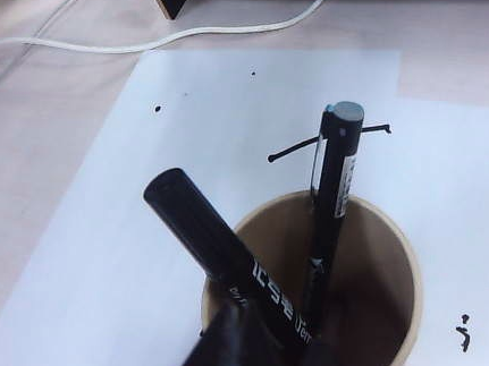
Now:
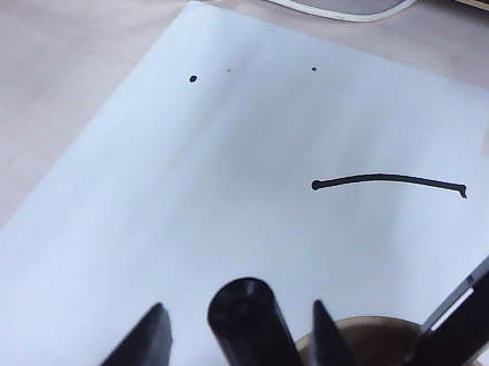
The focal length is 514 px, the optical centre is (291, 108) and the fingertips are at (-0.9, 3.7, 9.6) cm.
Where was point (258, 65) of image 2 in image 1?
[208, 83]
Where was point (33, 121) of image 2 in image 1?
[35, 178]
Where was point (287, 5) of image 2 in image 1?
[222, 31]
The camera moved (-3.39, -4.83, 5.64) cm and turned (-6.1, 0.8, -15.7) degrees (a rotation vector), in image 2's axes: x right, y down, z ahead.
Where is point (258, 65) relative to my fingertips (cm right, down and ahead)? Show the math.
In image 1: (208, 83)
Lens distortion: small
With the camera's turn undone = (208, 83) rotated by (6.1, -0.8, 15.7) degrees = (217, 5)
Parallax in y = 5 − 65 = -60 px
Pixels from centre = 5 − 108 = -103 px
Depth = (focal length × move down − pixels from centre × move ahead) ÷ parallax = (514 × (-4.83) − (-103) × 5.64) ÷ (-60) = (-2482.62 − (-580.92)) ÷ (-60) = -1901.7 ÷ (-60) = 31.7 cm
Right of the camera = (x − centre x) × depth ÷ focal length = (258 − 291) × 31.7 ÷ 514 = -2.0 cm
Down from the camera = (y − centre y) × depth ÷ focal length = (65 − 108) × 31.7 ÷ 514 = -2.7 cm
Offset = (right, down, depth) − fingertips = (-2.0, -2.7, 31.7) − (-0.9, 3.7, 9.6) = (-1.1, -6.4, 22.1) cm
Would the fingertips close on that exact spot? no
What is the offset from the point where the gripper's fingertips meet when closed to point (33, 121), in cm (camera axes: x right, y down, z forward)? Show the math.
In image 1: (35, 178)
Lens distortion: small
With the camera's turn undone = (35, 178) rotated by (6.1, -0.8, 15.7) degrees = (24, 51)
Parallax in y = 51 − 121 = -70 px
Pixels from centre = 51 − 108 = -57 px
Depth = (focal length × move down − pixels from centre × move ahead) ÷ parallax = (514 × (-4.83) − (-57) × 5.64) ÷ (-70) = (-2482.62 − (-321.48)) ÷ (-70) = -2161.14 ÷ (-70) = 30.9 cm
Right of the camera = (x − centre x) × depth ÷ focal length = (33 − 291) × 30.9 ÷ 514 = -15.5 cm
Down from the camera = (y − centre y) × depth ÷ focal length = (121 − 108) × 30.9 ÷ 514 = 0.8 cm
Offset = (right, down, depth) − fingertips = (-15.5, 0.8, 30.9) − (-0.9, 3.7, 9.6) = (-14.6, -2.9, 21.3) cm
Would the fingertips close on that exact spot? no
